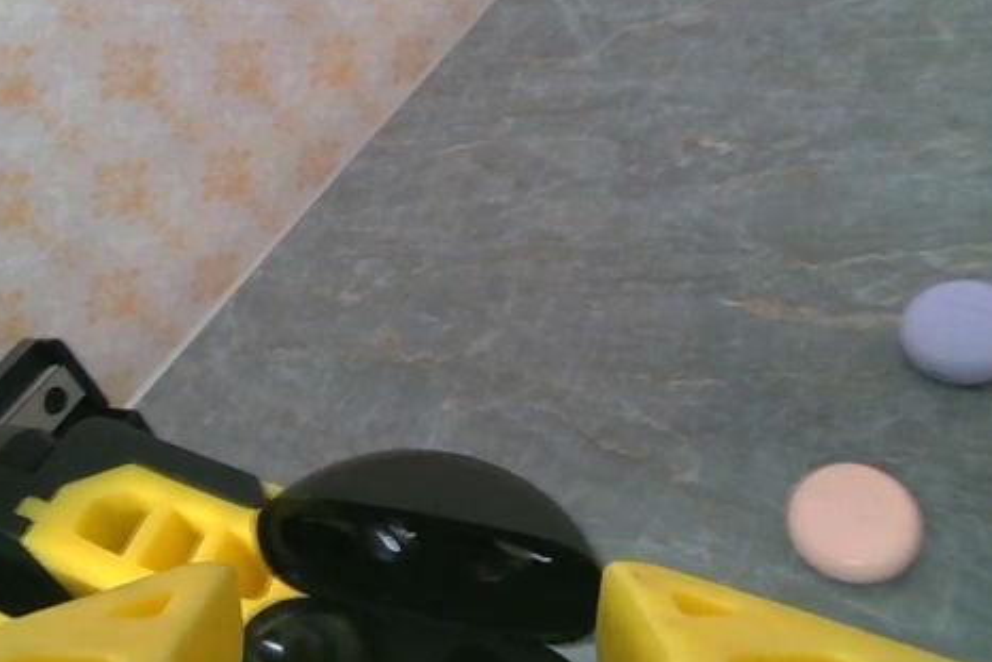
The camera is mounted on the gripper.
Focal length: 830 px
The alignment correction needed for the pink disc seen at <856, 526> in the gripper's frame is 18 centimeters to the right and 16 centimeters down.
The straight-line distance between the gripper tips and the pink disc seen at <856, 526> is 31 centimeters.
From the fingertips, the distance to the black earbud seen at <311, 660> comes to 2 centimeters.
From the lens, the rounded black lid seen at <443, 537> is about 11 centimeters away.
